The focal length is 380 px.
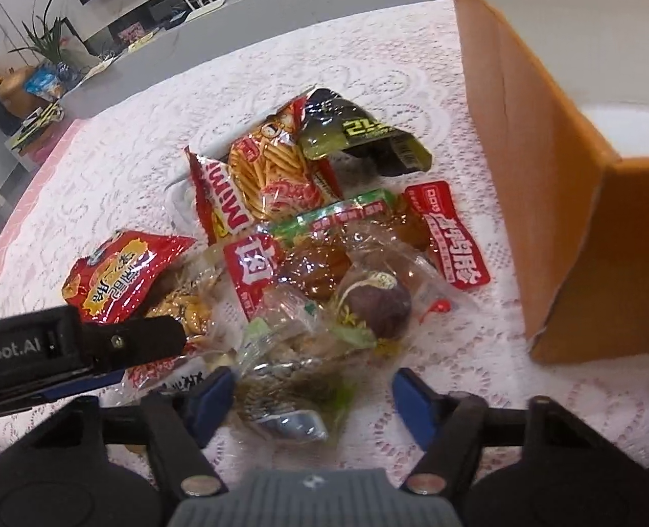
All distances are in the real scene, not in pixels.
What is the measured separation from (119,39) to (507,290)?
7.765 feet

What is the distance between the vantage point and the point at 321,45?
43.7cm

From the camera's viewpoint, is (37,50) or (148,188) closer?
(148,188)

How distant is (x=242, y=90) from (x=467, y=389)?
40.4cm

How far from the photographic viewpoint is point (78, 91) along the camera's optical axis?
1.631 metres

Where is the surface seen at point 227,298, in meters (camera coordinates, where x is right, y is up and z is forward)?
(-0.059, -0.021, 0.229)

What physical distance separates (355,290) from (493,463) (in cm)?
9.2

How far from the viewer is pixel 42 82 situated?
1.606 metres

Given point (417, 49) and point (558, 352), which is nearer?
point (558, 352)

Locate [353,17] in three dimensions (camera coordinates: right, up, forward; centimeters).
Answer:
(4.5, 36.3, 48.0)

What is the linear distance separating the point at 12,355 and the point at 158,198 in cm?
28.1

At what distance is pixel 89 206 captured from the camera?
0.381m

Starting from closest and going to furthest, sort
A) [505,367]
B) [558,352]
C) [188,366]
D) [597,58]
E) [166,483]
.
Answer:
1. [166,483]
2. [558,352]
3. [505,367]
4. [188,366]
5. [597,58]

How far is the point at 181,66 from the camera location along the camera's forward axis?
1.600 m

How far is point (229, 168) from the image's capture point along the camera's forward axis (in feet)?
0.728

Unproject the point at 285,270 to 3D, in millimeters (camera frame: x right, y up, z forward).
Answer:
(-20, -3, 198)

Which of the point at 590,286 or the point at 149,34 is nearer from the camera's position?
the point at 590,286

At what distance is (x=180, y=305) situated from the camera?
0.211 metres

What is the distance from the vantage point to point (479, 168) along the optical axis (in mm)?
235

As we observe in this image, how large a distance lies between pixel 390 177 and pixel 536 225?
13.2 cm

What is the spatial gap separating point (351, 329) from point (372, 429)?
0.167 ft

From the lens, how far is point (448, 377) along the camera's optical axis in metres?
0.164

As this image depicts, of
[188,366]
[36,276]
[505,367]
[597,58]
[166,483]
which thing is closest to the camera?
[166,483]
